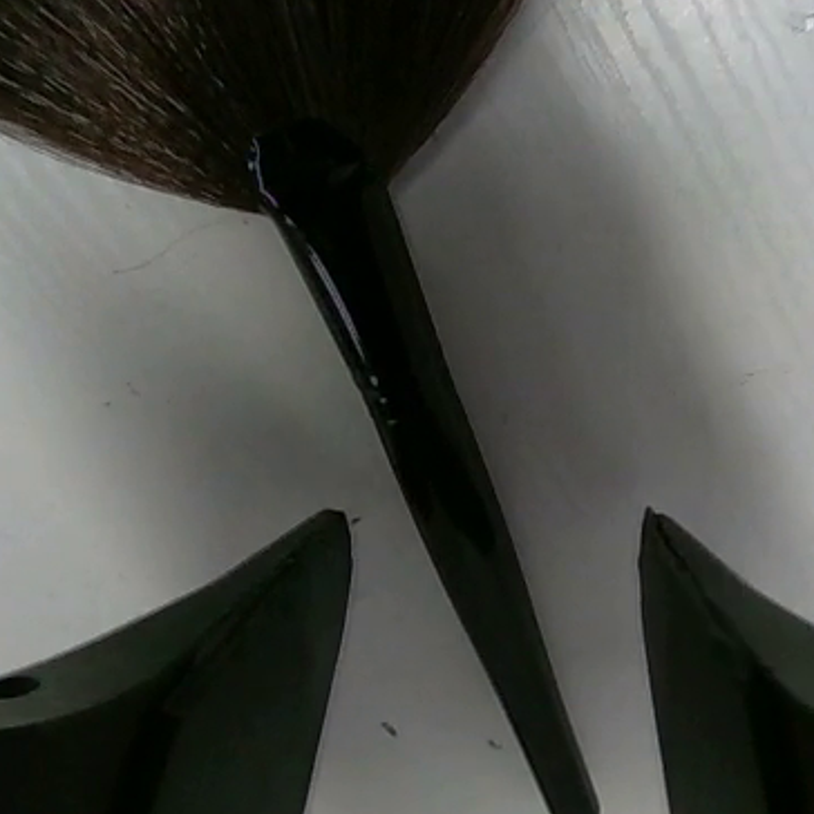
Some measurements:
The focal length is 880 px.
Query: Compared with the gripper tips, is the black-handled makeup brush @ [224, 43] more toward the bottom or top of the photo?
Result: The black-handled makeup brush @ [224, 43] is closer to the top edge than the gripper tips.
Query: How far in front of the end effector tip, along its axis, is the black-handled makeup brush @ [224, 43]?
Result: 2.5 centimeters or so.
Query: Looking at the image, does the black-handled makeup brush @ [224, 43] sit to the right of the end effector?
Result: Nope
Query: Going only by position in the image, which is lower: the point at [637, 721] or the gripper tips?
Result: In the image, the point at [637, 721] appears lower than the gripper tips.
